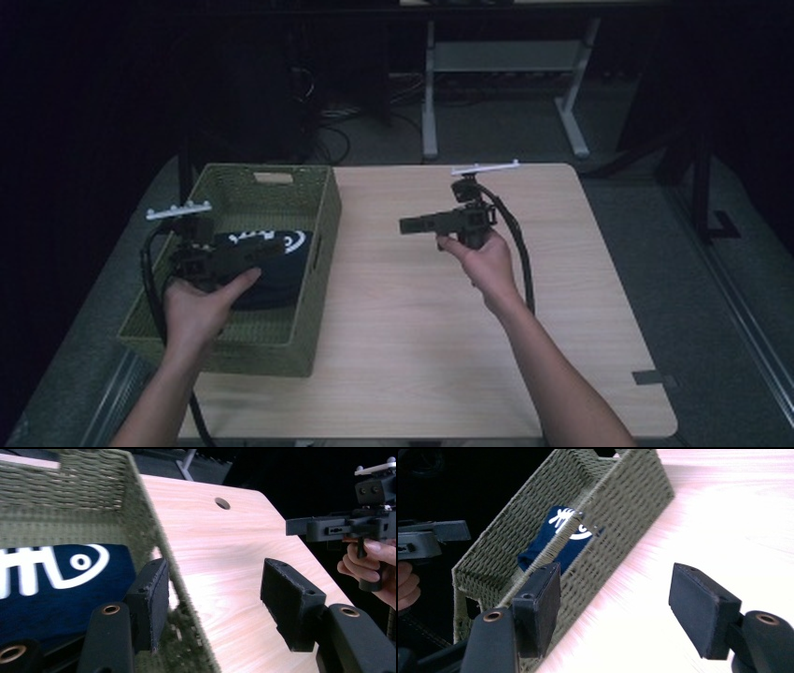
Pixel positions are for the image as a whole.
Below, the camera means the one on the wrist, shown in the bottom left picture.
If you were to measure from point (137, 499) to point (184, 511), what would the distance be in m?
0.205

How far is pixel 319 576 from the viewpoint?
56.7cm

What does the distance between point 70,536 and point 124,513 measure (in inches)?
3.45

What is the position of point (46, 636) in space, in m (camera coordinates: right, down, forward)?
(-0.139, 0.071, 0.185)

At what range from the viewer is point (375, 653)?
49 millimetres

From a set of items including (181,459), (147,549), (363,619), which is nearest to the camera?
(363,619)

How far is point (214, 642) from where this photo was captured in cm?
30.5

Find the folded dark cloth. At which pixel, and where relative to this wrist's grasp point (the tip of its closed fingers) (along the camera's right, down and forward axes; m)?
(56, 589), offset (-0.156, 0.023, 0.095)

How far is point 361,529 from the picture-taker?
8.76 inches

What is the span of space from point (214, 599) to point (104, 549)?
19.5cm

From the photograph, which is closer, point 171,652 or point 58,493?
point 171,652

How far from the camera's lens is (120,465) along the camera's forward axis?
29.7 centimetres

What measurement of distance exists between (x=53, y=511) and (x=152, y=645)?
33.1 cm

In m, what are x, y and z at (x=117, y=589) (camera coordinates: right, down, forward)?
(-0.095, 0.035, 0.244)

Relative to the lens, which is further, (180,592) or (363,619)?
(180,592)

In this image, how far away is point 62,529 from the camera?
30.0 cm

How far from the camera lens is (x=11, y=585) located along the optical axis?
0.627 feet

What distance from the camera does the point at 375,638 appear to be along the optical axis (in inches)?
2.12
